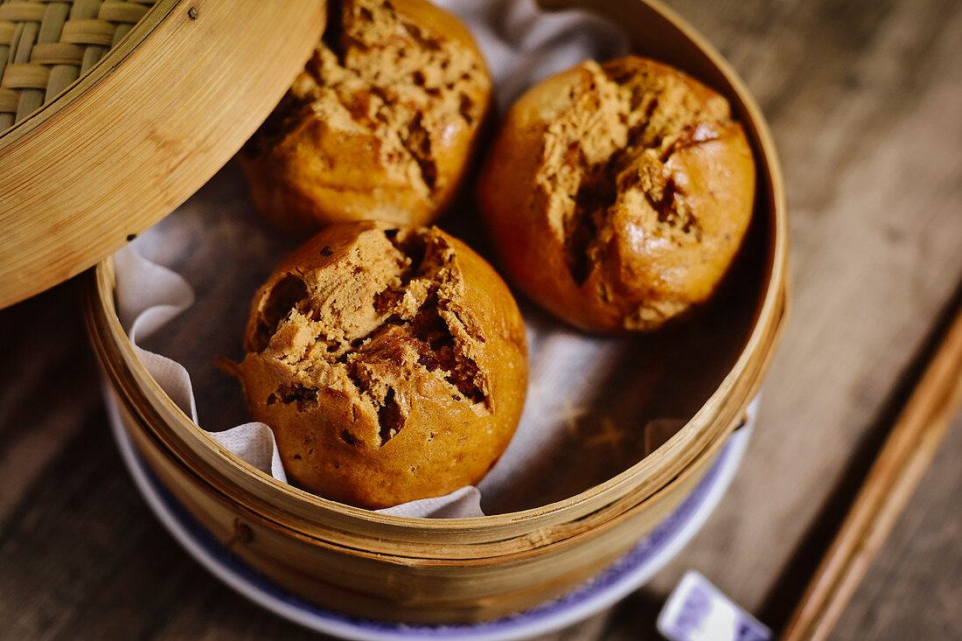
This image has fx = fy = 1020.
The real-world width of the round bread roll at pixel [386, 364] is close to 69 millimeters.
